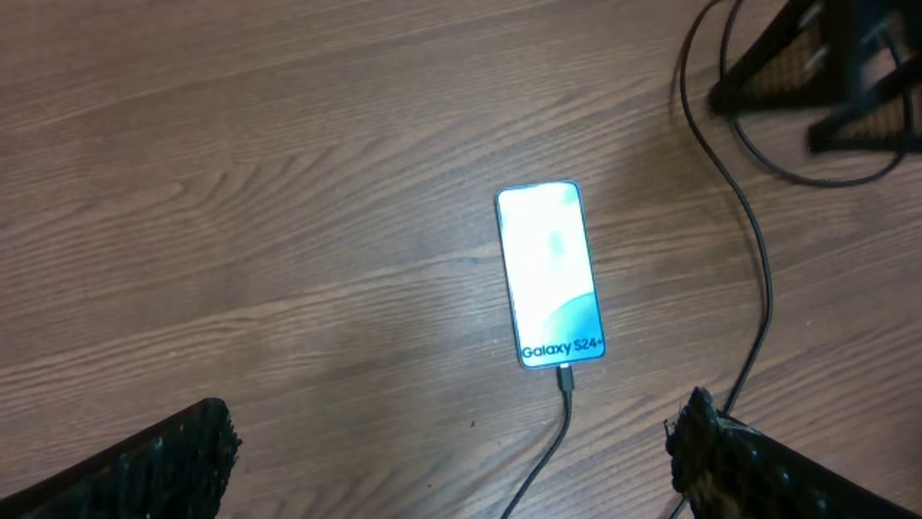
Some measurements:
the phone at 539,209 separation from fingertips - 13.2 inches
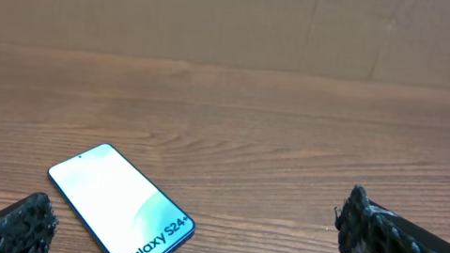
the phone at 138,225 separation from fingertips - 7.8 inches
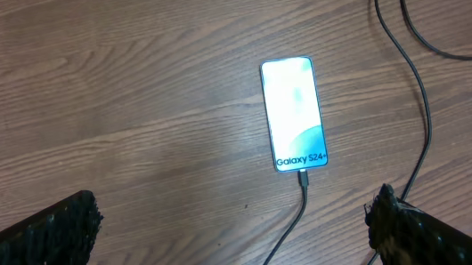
the phone at 288,77 separation from fingertips - 13.2 inches
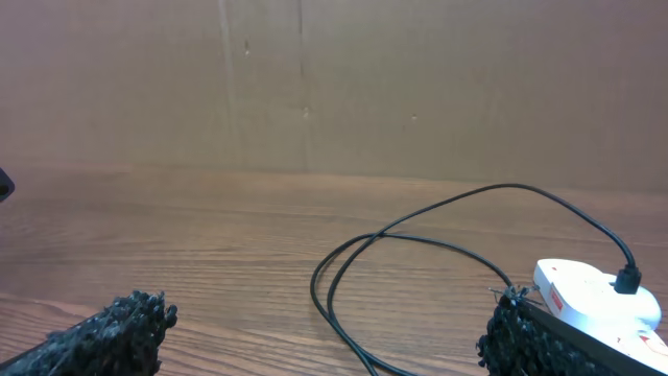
the white adapter separation from fingertips - 11.0 inches
